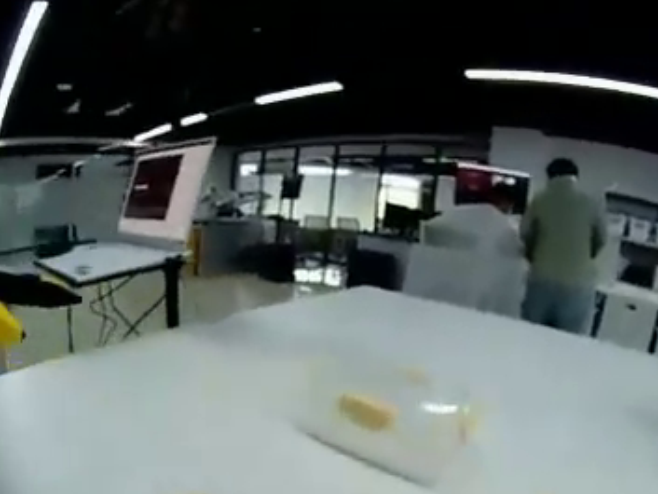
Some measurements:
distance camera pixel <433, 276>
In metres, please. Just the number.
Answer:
1.48
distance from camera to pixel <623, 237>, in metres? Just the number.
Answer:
4.28
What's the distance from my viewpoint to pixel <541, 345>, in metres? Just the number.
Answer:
0.79
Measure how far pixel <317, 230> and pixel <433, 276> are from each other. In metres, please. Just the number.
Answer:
4.10
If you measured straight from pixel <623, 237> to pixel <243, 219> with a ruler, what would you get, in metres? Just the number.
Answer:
5.29
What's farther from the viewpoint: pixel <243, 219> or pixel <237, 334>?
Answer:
pixel <243, 219>
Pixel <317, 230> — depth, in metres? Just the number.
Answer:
5.53
